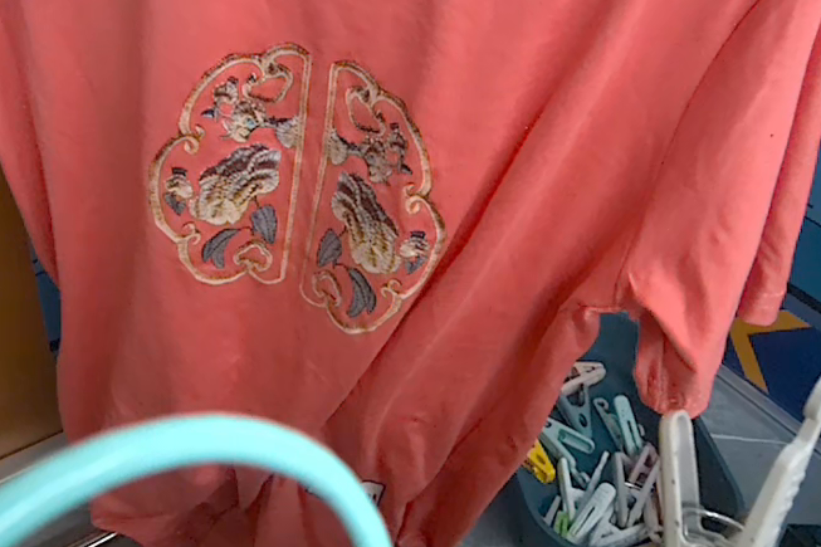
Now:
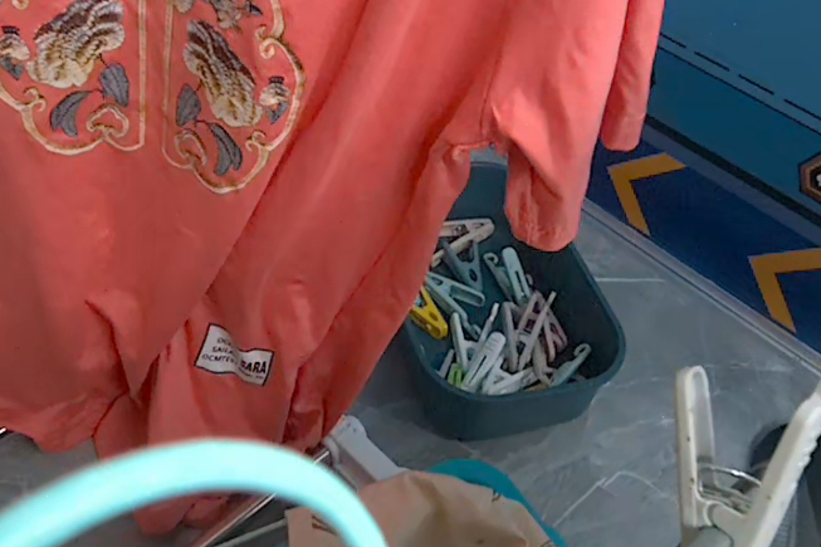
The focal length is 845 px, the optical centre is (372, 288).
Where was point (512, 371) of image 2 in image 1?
[621, 526]
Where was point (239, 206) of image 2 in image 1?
[367, 346]
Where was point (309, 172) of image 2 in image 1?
[441, 320]
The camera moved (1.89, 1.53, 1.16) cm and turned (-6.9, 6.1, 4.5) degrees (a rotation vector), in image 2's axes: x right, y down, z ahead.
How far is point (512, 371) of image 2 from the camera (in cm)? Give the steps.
Same point in image 1: (621, 526)
Lens distortion: small, but non-square pixels can throw off triangulation
Estimated depth ~ 66.7 cm
